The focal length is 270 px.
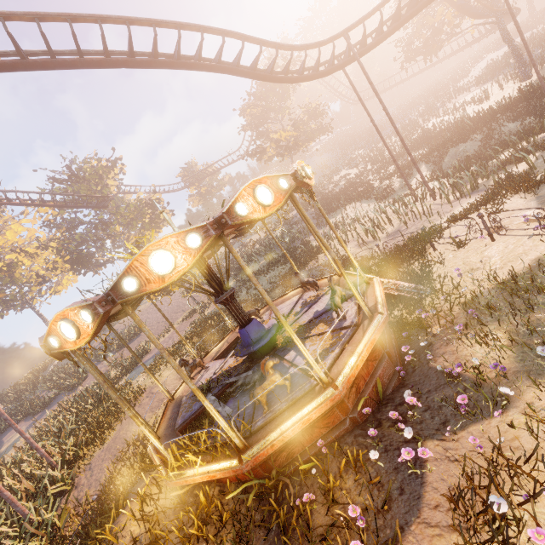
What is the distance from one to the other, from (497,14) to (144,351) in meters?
41.9

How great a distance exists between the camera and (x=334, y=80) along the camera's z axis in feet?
205

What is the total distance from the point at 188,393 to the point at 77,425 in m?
8.64

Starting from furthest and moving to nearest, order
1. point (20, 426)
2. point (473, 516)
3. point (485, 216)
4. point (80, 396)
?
1. point (20, 426)
2. point (80, 396)
3. point (485, 216)
4. point (473, 516)

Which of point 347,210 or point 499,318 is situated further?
point 347,210

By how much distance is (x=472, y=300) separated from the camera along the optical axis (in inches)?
264

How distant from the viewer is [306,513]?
440 centimetres

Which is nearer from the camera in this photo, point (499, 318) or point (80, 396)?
point (499, 318)

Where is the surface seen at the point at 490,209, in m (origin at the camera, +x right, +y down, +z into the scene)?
(8.35, -2.40, 10.45)

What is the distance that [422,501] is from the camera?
3.77 meters

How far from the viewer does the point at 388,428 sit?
16.6 ft

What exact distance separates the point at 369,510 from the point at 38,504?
10.8 meters

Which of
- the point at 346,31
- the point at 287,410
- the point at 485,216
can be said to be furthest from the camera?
the point at 346,31

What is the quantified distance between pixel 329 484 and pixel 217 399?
12.9 feet

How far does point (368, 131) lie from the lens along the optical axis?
157 ft

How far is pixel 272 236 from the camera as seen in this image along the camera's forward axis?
10836 millimetres

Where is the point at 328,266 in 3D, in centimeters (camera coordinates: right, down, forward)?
(319, -37, 1558)

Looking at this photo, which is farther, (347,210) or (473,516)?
(347,210)

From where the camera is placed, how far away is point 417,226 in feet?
44.3

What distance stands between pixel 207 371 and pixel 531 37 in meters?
55.2

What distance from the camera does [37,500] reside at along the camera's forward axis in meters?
9.28

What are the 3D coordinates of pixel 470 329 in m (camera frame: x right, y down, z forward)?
(4.65, 1.35, 6.40)

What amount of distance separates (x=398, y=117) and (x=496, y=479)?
175 feet
